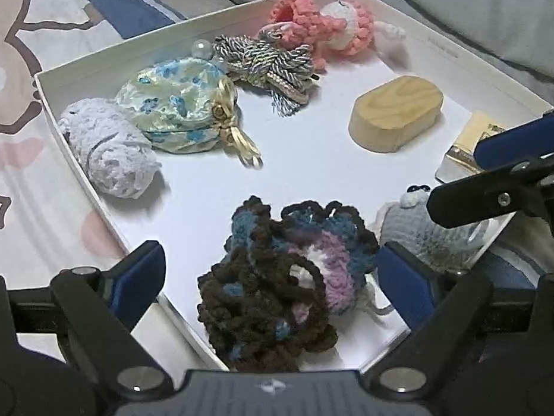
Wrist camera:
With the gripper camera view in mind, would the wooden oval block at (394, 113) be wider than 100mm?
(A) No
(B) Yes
A
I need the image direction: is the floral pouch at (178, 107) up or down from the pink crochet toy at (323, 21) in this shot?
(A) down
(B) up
A
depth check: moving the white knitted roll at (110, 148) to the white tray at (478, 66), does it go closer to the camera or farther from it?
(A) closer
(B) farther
B
